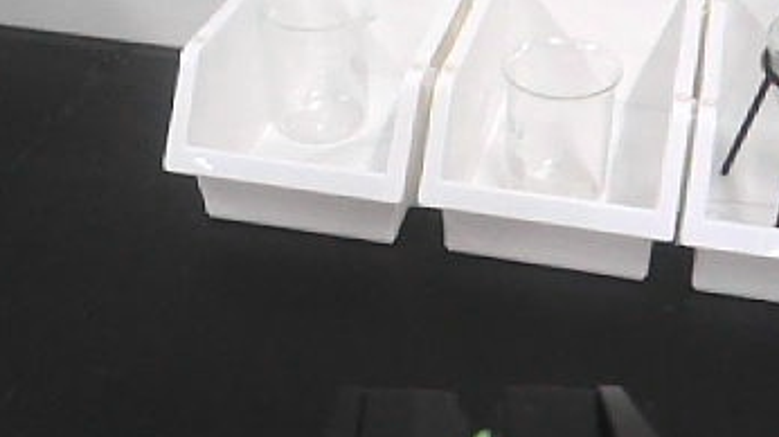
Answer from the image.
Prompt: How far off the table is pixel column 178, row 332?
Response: Approx. 0.0 cm

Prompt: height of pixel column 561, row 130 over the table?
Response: Approx. 7.8 cm

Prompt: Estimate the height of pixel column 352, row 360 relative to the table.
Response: Approx. 0.0 cm

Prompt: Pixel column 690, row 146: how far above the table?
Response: Approx. 9.4 cm

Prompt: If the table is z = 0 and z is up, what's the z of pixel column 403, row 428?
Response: Approx. 38.1 cm

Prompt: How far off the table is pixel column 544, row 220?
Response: Approx. 5.8 cm

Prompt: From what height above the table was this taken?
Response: Approx. 46.4 cm

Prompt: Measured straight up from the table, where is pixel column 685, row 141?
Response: Approx. 10.1 cm

